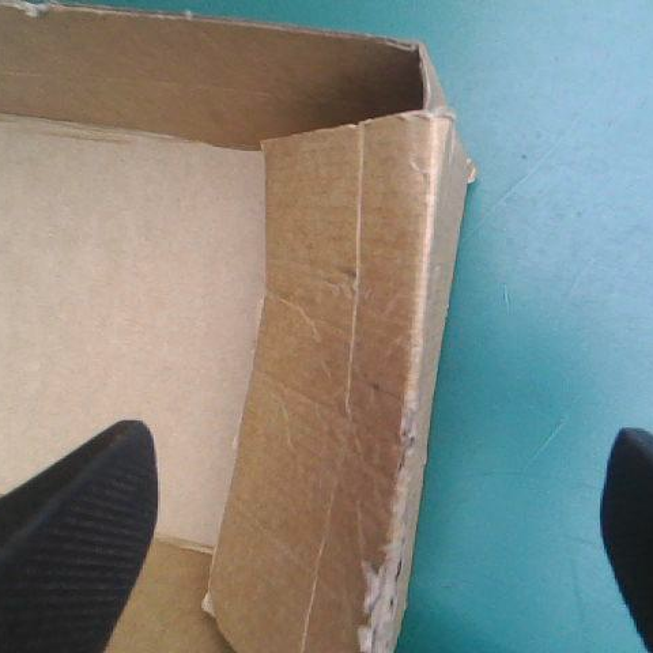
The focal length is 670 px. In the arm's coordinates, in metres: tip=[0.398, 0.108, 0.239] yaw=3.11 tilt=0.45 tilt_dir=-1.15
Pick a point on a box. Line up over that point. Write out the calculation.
Box: pixel (202, 214)
Going straight down, the gripper lands at: (455, 389)
Gap right in the picture ≈ -0.112 m
Gap up in the picture ≈ 0.073 m
Picture right, in the arm's axes = (cos(yaw), sin(yaw)) = (cos(3.11), sin(3.11)) = (-1.000, 0.032)
Picture up, in the arm's axes = (-sin(yaw), cos(yaw)) = (-0.032, -1.000)
Move = gap right · picture right + gap up · picture up = -0.112 · (-1.000, 0.032) + 0.073 · (-0.032, -1.000) = (0.110, -0.077) m
Goal = tip + move = (0.398, 0.108) + (0.110, -0.077) = (0.508, 0.031) m
Length of the move = √(0.110² + (-0.077)²) = 0.134 m
Lined up before the move (within 0.02 m)? 0.134 ≥ 0.02, so no
